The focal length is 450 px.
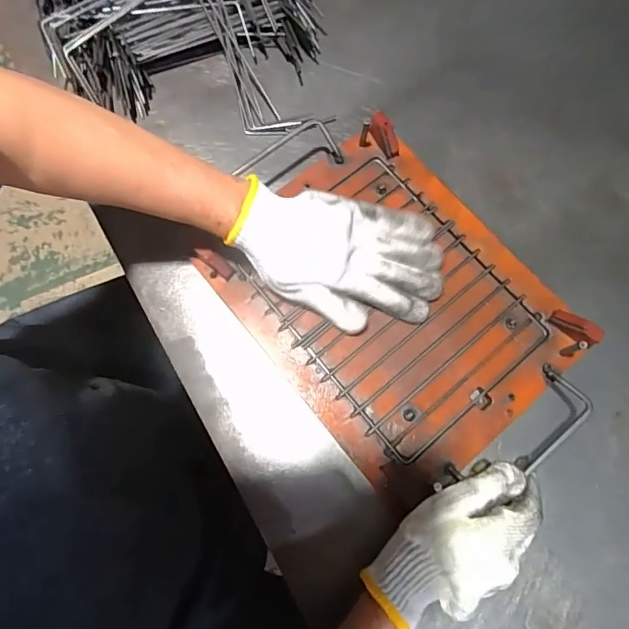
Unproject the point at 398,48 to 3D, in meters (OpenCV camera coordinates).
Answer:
(0.095, -0.300, 0.500)

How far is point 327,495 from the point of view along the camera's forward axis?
1.248ft

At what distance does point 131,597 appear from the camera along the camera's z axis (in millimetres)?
267

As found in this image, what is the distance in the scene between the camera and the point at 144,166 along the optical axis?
12.39 inches

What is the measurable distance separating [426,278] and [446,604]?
0.266m

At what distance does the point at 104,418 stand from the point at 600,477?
0.412 meters

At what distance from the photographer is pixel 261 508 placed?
1.258ft

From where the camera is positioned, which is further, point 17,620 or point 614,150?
point 614,150

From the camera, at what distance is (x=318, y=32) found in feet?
1.663

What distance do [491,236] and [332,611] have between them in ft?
1.175

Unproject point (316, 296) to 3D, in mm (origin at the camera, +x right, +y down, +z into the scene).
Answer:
(1, -16, 388)

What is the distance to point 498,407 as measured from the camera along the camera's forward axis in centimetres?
39.3

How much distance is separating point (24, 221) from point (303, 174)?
42.30 inches

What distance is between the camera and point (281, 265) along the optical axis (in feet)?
1.252

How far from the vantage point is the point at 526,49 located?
0.498 meters

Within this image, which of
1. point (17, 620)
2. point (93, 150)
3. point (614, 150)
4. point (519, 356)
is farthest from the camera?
point (614, 150)

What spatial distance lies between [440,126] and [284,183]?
184 millimetres

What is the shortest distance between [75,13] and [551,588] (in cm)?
70.3

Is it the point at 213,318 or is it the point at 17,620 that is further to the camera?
the point at 213,318

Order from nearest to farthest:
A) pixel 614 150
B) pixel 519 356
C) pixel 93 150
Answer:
pixel 93 150 < pixel 519 356 < pixel 614 150

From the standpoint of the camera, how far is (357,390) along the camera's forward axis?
0.395 metres

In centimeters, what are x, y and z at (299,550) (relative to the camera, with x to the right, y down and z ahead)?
(-1.2, 19.5, 36.9)

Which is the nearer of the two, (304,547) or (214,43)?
(304,547)
